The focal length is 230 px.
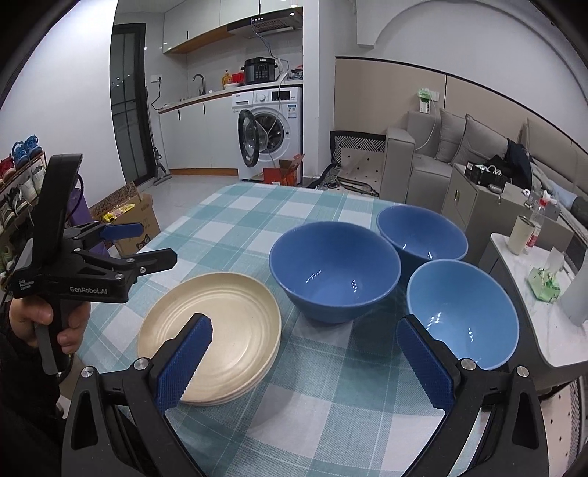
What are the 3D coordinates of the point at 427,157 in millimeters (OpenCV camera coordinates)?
(994, -779, 1512)

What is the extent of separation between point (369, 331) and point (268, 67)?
80.05 inches

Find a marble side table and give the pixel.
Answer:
(551, 330)

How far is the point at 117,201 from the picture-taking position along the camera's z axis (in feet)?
4.083

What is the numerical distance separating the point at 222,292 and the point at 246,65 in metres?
1.993

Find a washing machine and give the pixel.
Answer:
(268, 132)

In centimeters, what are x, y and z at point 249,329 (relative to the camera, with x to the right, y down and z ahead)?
(-7.3, 10.0, 27.9)

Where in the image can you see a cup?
(520, 235)

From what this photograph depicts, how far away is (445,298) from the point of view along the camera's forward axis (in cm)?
27.6

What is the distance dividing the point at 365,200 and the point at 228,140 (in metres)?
1.807

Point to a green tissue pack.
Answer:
(544,283)

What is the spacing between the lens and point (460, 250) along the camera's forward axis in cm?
30.6

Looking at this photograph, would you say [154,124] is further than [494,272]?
Yes

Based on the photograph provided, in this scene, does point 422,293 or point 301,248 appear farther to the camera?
point 301,248

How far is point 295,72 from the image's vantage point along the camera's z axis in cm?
136.4

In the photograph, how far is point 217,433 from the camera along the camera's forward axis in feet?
0.569

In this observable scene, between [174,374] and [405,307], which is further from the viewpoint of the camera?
[405,307]

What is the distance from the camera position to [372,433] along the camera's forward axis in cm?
17.7

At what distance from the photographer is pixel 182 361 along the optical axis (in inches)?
2.98

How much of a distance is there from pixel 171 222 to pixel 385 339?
5.335 ft

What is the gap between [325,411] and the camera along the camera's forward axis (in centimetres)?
20.3
